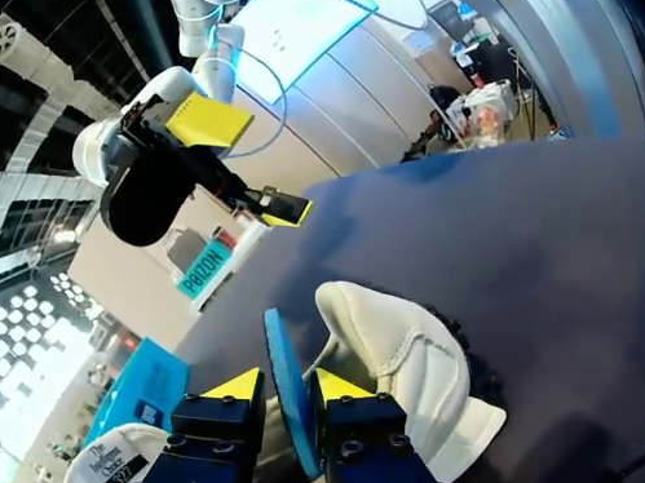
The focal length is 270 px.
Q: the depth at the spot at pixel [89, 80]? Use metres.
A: 2.91 m.
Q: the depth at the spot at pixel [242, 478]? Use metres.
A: 0.05 m.
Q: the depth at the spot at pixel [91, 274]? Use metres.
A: 1.86 m.
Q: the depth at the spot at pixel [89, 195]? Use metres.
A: 4.40 m.
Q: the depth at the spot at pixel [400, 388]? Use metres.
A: 0.09 m.
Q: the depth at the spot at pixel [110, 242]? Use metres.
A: 1.90 m.
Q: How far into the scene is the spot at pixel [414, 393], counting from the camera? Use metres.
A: 0.09 m.
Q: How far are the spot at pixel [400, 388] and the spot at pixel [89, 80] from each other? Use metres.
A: 5.84 m.
